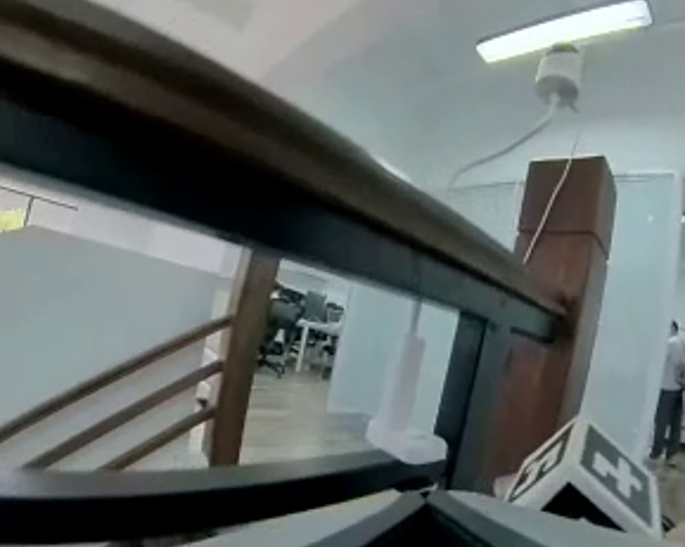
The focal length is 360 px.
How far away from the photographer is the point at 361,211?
0.229m

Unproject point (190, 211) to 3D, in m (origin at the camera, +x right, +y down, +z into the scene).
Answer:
(-0.078, -0.032, 0.186)

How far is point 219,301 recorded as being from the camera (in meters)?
1.640

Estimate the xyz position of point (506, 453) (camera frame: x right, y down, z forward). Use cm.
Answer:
(24.9, 28.6, 47.9)

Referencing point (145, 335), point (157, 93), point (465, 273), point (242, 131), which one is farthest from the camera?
point (145, 335)

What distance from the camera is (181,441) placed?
151.8 cm

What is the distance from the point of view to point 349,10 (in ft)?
4.666

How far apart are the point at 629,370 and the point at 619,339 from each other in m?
0.213

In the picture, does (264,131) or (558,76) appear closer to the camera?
(264,131)

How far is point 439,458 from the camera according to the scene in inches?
11.96

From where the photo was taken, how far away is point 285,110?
19.9 centimetres

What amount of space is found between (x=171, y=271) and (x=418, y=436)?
1.465 metres

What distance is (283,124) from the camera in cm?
19.7

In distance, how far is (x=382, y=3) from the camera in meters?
1.304

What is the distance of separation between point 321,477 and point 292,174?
0.202 meters

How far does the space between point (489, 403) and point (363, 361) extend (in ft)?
9.980
